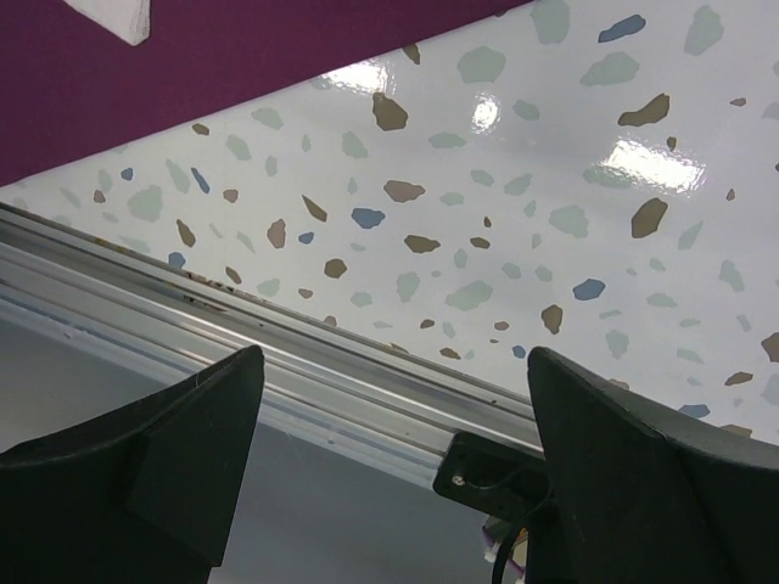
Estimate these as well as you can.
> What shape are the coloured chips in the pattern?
They're irregular, pebble-like blobs, some rounded and some angular.
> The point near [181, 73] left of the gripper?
yes
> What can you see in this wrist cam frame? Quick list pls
Two dark gripper fingers, a speckled white surface, a metal strip along its edge, a dark purple area with a bit of white on it, and a small black part with a cable.
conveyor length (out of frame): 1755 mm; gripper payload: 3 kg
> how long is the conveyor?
1755 mm
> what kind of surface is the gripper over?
A glossy white terrazzo-style surface with green, brown and blue chips, bordered by a metal edge.
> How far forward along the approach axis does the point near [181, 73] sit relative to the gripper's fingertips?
0.157 metres
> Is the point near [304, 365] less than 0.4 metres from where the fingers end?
yes
